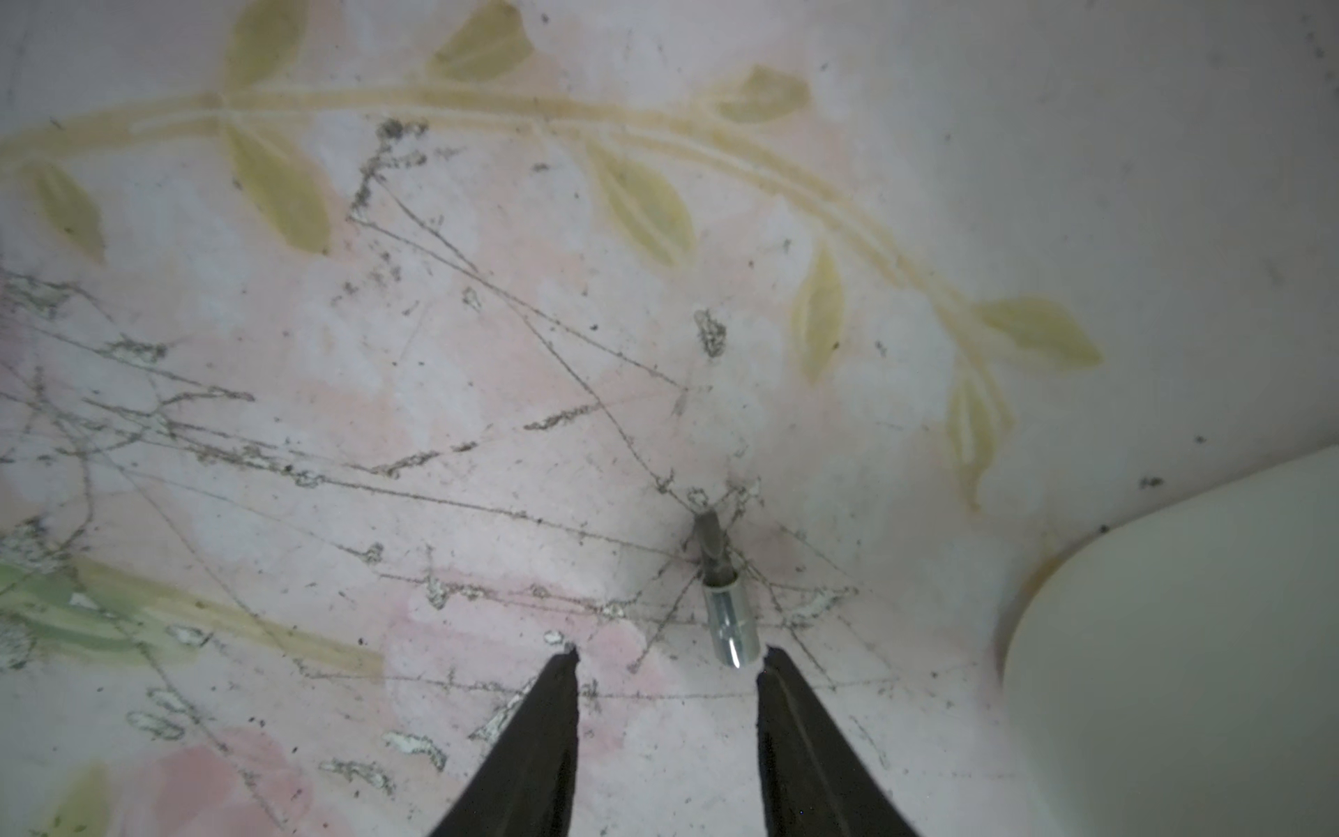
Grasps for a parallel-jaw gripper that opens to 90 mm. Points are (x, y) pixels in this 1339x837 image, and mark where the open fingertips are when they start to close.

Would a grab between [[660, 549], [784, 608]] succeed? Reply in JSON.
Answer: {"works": false, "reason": "slips"}

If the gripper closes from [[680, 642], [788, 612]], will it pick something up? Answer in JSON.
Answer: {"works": true}

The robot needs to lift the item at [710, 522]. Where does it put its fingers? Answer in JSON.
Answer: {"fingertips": [[656, 592], [791, 564]]}

